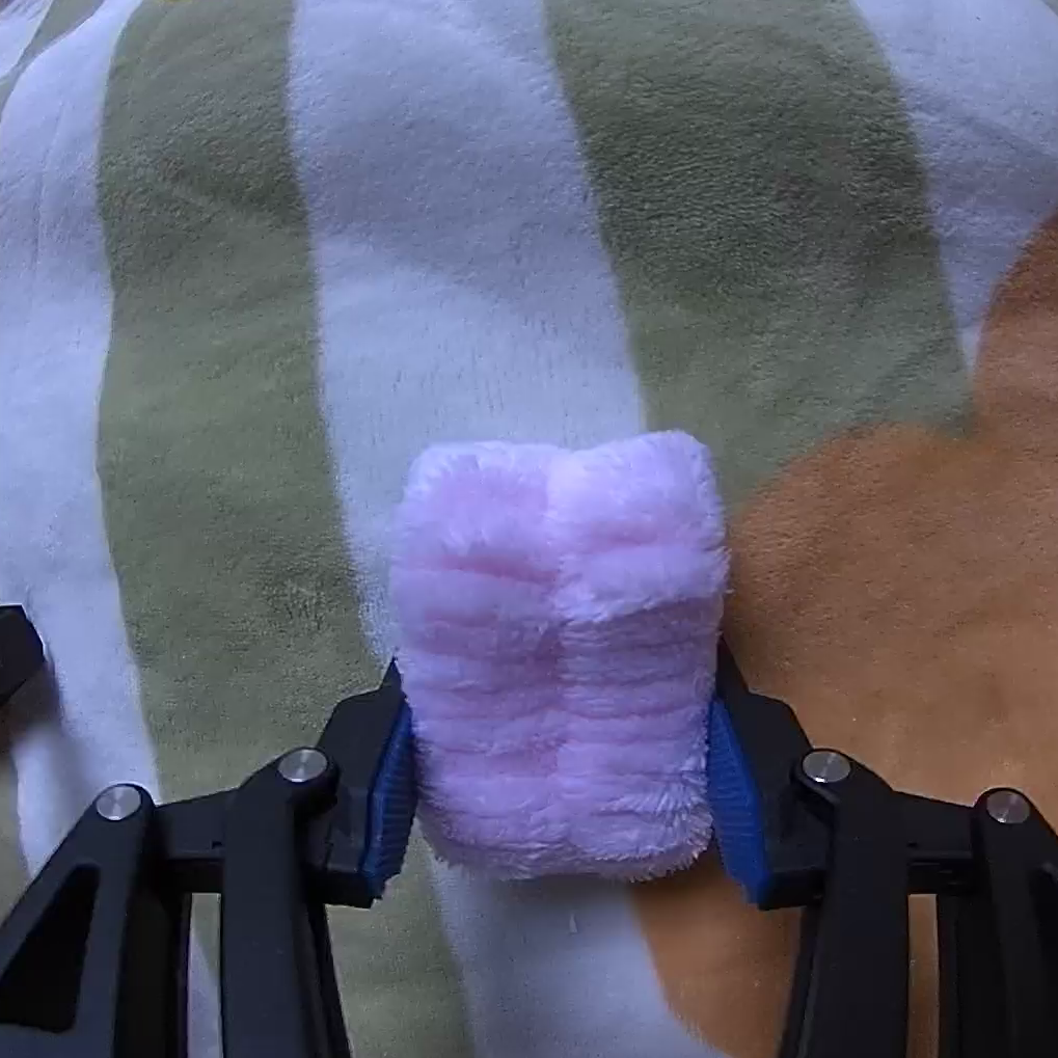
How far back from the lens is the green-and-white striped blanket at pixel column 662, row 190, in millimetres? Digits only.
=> 123
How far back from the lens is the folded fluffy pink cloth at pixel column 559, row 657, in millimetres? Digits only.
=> 91
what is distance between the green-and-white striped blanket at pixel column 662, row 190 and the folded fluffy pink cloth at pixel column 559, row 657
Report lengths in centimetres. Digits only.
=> 9.5
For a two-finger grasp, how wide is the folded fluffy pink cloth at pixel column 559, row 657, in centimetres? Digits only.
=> 4.8
